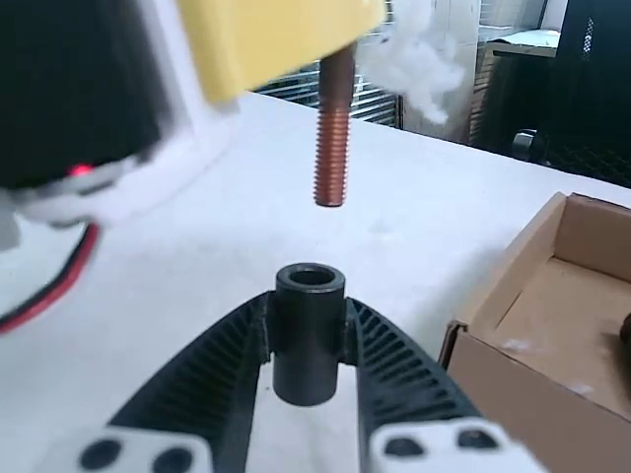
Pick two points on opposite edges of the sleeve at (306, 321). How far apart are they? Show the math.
Physical size: about 4.1 cm
Edge pixels: (306, 263), (306, 406)
Size in pixels = 406 - 263 = 143 px
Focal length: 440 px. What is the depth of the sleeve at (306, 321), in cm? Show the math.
Distance from the camera = focal length * physical size / size in pixels = 440 * 4.1 / 143 = 12.6 cm
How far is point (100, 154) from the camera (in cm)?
5.0
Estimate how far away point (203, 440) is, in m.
0.074
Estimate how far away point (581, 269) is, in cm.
25.5
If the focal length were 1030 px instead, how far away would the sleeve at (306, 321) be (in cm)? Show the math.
Distance from the camera = focal length * physical size / size in pixels = 1030 * 4.1 / 143 = 29.5 cm
